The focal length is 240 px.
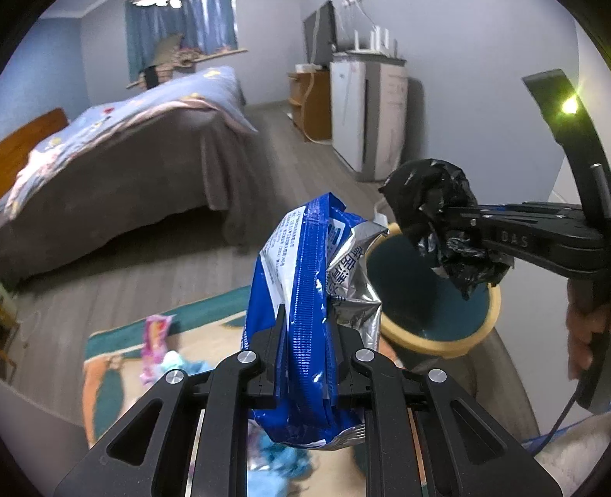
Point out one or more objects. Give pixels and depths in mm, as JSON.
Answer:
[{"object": "black bag", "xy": [434, 213], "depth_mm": 179}, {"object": "bin", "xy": [407, 333], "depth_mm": 264}, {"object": "pink wrapper", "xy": [154, 344], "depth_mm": 275}]

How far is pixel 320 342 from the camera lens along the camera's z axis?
94mm

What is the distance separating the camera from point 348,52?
73.8cm

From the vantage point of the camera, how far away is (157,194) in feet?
2.158

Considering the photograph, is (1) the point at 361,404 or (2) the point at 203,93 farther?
(2) the point at 203,93

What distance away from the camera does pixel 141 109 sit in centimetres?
52.7

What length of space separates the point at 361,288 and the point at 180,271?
748 millimetres

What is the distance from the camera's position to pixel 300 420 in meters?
0.083

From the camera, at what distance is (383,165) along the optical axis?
1.021m

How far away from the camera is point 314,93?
1271 millimetres

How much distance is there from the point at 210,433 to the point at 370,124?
1049mm

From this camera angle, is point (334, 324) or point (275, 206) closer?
point (334, 324)

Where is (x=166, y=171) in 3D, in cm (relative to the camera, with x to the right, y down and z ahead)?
(-43.3, -24.0, 62.2)

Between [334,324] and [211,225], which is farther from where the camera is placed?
[211,225]

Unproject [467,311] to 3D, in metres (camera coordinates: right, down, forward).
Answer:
(0.313, 0.120, 0.373)

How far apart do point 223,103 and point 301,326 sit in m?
0.754

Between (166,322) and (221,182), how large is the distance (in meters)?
0.484

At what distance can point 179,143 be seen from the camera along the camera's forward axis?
586mm
